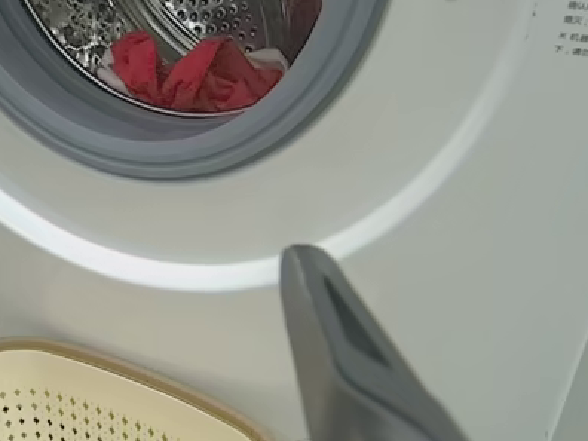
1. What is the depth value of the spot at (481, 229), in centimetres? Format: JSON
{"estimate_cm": 41.9}
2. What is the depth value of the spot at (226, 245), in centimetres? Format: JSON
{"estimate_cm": 49.0}
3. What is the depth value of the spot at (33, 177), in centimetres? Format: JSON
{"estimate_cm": 51.4}
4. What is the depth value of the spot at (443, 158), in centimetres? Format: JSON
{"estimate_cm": 41.9}
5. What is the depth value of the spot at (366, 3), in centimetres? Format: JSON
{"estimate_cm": 39.3}
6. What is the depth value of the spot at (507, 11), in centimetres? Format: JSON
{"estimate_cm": 38.0}
